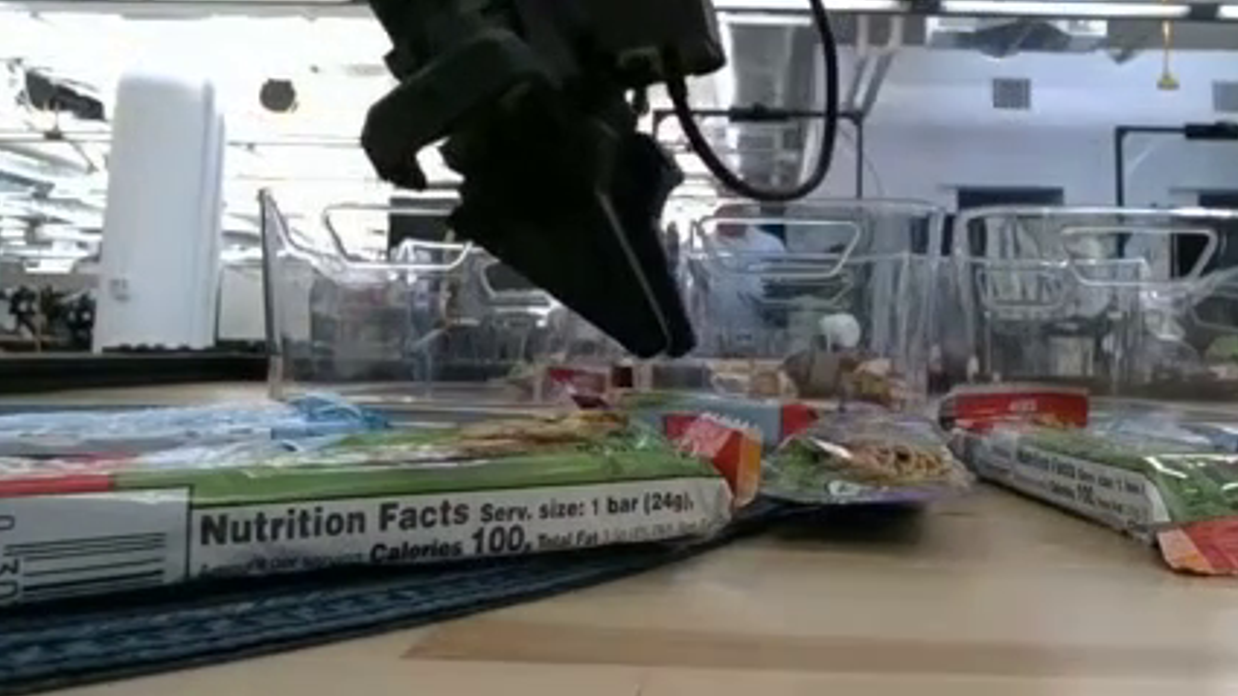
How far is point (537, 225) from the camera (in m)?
0.317
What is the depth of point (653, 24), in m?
0.331
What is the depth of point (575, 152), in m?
0.305
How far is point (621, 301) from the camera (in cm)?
31.6
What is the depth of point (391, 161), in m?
0.264
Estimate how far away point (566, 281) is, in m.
0.315
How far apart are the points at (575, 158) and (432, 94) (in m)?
0.055
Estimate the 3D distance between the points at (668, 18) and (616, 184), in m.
0.081
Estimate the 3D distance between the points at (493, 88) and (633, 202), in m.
0.122
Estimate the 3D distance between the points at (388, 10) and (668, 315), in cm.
15.3
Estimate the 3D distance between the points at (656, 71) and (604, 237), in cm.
8.5
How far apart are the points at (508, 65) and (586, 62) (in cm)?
8.1
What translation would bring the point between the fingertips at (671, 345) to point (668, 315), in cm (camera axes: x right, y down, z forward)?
-0.3, -0.9, 2.3
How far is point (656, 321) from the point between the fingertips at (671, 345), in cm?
2.8
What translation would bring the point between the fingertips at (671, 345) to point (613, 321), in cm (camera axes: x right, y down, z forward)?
-1.7, -1.0, -2.6
